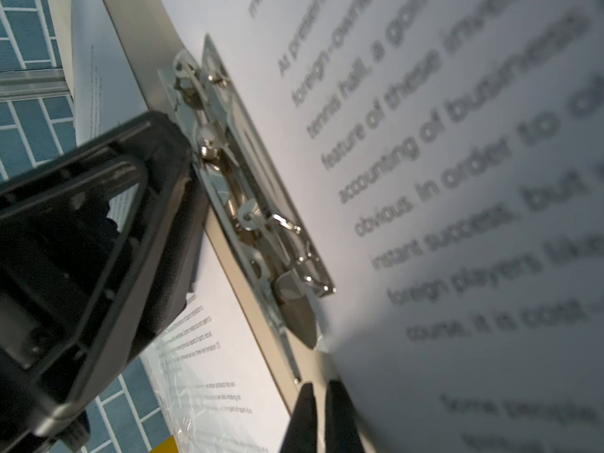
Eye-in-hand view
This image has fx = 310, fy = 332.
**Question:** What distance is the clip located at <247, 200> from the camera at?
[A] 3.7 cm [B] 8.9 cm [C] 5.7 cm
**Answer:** [B]

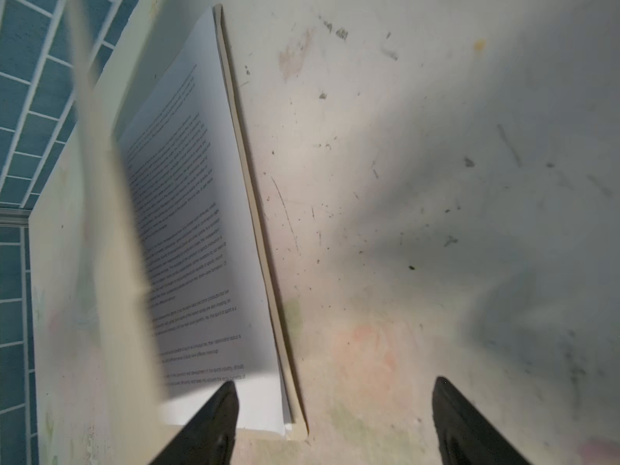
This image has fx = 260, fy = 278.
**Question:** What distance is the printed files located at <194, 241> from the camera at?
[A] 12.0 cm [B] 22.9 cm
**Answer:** [B]

